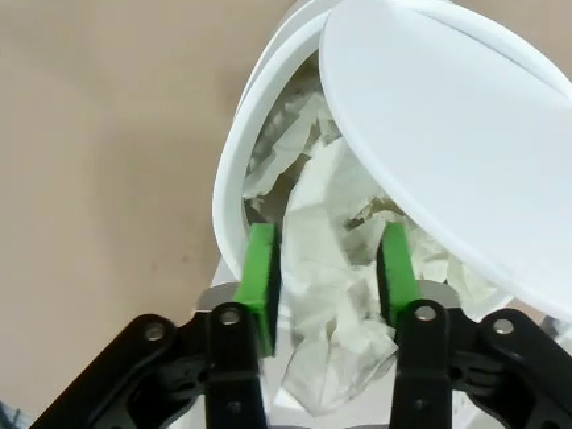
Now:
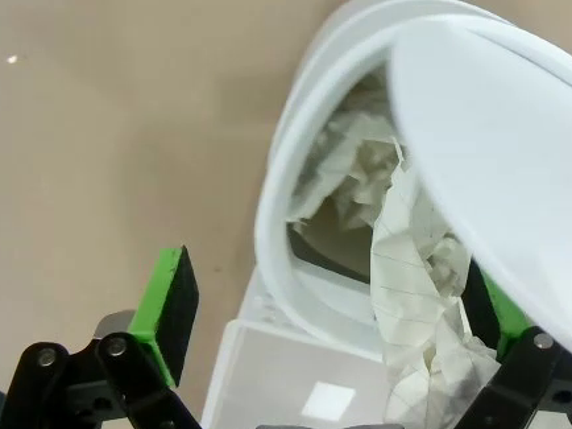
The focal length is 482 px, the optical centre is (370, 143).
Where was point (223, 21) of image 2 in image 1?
[189, 16]
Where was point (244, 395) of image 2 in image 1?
hidden
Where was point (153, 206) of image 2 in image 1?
[124, 198]
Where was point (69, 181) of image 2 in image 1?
[43, 175]
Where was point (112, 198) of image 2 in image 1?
[85, 191]
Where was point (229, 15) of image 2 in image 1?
[195, 10]
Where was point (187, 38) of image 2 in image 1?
[155, 33]
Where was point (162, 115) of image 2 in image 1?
[132, 108]
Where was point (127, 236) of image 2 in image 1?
[99, 229]
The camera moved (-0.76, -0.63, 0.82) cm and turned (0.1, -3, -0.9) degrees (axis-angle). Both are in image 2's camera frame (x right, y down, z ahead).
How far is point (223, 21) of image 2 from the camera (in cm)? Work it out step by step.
Same point in image 1: (189, 16)
Lens distortion: too large to triangulate
Estimated depth: about 25.6 cm
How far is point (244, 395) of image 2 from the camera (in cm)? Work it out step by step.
Same point in image 1: hidden, so can't triangulate
Estimated depth: about 36.1 cm
